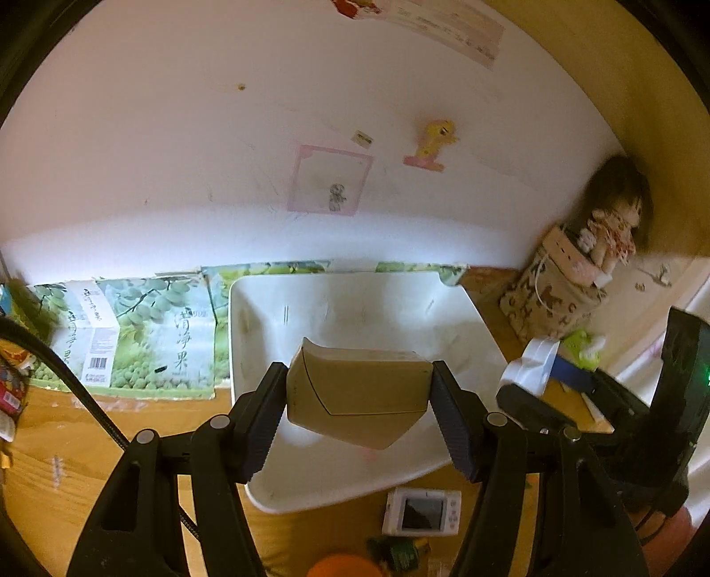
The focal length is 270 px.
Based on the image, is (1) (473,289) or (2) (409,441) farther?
(1) (473,289)

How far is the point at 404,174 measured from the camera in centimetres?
25.6

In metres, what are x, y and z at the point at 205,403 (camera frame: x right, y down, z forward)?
(-0.172, 0.122, 0.262)

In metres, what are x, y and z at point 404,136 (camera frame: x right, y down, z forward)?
(0.045, -0.151, 0.222)

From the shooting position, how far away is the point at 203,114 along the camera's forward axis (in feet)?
0.507

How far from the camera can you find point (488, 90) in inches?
7.55

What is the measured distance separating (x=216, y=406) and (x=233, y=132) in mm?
280

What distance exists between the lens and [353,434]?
0.100 meters

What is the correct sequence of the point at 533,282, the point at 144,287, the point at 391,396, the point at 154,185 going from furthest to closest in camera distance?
the point at 533,282, the point at 144,287, the point at 154,185, the point at 391,396

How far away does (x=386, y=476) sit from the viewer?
255mm

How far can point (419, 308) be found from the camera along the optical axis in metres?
0.428

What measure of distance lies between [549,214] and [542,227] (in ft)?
0.093

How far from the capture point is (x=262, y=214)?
0.806 feet

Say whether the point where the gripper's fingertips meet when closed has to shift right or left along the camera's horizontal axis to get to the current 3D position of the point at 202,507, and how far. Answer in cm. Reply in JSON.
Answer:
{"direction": "left", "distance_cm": 3.2}

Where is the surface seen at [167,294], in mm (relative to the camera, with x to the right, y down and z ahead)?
(-226, -3, 272)

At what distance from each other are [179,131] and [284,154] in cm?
9.7

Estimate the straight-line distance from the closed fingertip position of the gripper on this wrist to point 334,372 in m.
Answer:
0.036

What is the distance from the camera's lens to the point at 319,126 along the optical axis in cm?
19.6

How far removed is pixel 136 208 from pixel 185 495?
29.1cm

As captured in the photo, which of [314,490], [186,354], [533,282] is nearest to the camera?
[314,490]

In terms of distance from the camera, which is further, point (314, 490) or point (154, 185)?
point (314, 490)

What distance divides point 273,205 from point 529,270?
0.448 metres

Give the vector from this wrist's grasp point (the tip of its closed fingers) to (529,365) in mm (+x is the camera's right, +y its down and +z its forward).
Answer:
(108, 8, 10)

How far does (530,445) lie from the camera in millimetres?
61

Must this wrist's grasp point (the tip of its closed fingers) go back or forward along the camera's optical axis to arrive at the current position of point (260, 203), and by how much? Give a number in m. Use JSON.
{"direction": "forward", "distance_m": 0.106}

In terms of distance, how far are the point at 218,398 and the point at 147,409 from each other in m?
0.095

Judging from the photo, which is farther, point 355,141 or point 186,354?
point 186,354
